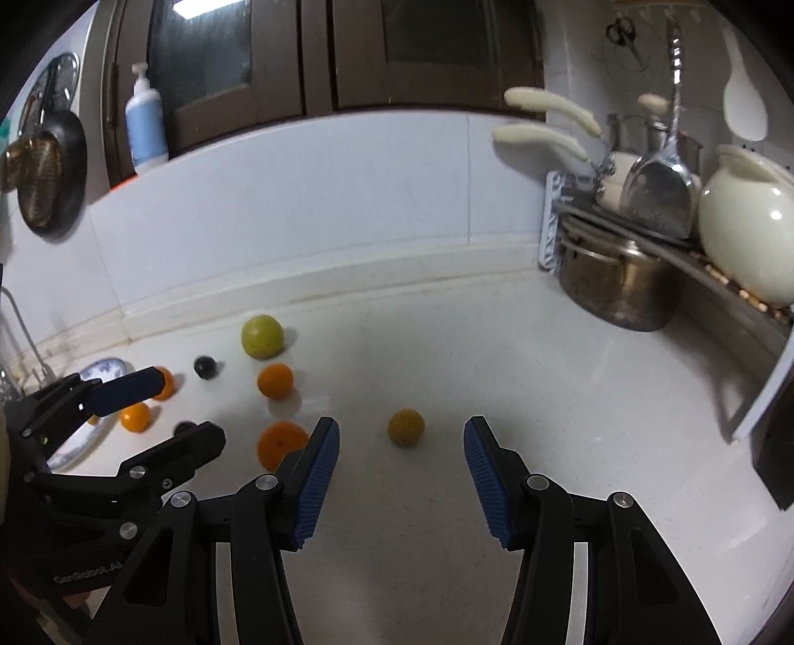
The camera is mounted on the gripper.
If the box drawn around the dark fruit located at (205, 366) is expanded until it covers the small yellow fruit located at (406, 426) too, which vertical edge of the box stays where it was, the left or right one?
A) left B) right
A)
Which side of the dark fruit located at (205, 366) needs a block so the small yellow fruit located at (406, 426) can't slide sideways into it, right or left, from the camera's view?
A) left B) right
B)
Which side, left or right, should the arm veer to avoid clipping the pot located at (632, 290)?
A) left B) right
A)
